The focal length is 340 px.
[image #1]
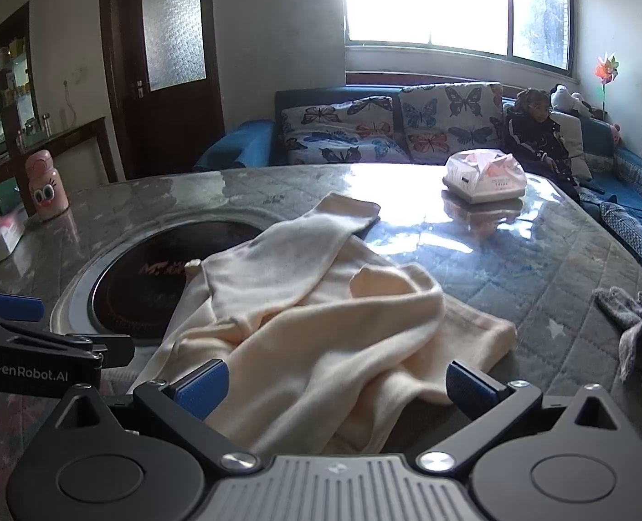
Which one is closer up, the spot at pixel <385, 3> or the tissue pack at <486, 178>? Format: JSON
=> {"estimate": "tissue pack at <486, 178>"}
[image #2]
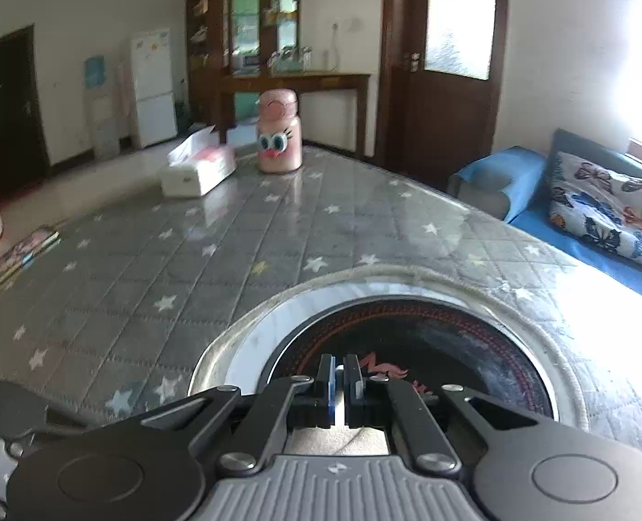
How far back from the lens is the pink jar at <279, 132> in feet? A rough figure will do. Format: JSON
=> {"estimate_ft": 2}
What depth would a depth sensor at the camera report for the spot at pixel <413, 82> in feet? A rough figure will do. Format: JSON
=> {"estimate_ft": 7}
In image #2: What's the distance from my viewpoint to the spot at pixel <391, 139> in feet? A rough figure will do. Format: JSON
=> {"estimate_ft": 8}
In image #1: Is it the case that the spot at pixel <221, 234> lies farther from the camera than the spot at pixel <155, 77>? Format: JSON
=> {"estimate": false}
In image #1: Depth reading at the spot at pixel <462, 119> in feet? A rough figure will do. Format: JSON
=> {"estimate_ft": 5}
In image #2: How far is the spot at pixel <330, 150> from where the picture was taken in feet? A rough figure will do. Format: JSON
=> {"estimate_ft": 9}
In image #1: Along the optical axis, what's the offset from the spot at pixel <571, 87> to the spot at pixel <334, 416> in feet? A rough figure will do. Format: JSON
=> {"estimate_ft": -6}
